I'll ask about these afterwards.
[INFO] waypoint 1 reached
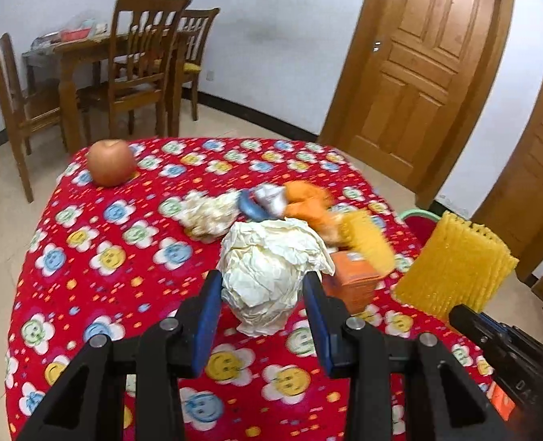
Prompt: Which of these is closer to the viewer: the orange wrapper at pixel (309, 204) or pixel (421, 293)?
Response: Pixel (421, 293)

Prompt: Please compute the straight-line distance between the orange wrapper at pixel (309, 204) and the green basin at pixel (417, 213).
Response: 365 mm

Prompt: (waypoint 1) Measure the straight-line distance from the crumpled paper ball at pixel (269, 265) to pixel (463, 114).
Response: 1864 mm

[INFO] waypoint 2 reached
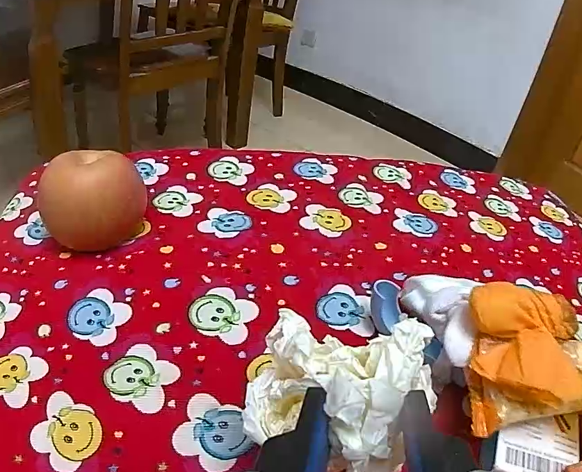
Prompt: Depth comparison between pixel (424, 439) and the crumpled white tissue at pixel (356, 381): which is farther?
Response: The crumpled white tissue at pixel (356, 381)

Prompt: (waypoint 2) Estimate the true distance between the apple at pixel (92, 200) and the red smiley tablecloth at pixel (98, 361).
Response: 99 mm

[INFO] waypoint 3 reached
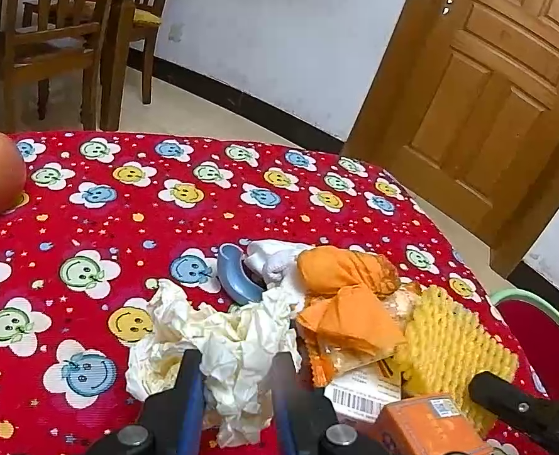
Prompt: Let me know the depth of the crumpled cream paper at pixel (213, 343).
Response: 114 mm

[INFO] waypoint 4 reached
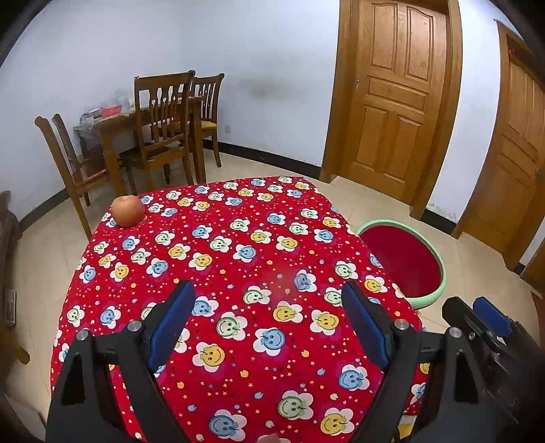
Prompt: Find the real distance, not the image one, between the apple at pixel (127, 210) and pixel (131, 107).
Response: 1722 mm

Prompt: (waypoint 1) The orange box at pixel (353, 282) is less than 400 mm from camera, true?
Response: Yep

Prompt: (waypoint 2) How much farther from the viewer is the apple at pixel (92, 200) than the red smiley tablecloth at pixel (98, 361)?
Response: 46 mm

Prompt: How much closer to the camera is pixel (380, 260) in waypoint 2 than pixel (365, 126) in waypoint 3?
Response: 1388 mm

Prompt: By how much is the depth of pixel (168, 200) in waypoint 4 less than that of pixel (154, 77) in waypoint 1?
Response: 547 mm

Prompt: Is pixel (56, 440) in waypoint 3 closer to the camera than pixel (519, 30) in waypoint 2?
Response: Yep

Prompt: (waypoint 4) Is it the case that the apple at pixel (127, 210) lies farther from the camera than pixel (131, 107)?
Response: Nope

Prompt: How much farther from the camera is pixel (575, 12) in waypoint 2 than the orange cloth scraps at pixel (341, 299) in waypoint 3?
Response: 944 mm

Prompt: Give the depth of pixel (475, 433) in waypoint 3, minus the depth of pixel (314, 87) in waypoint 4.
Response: -1264 mm

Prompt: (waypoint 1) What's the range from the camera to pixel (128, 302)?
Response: 192 mm

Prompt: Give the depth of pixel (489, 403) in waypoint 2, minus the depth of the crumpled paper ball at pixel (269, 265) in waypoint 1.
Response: 49 mm

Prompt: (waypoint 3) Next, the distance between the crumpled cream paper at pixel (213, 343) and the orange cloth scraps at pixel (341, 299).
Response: 90 mm

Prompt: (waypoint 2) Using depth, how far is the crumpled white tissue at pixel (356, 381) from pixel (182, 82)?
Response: 1193 mm

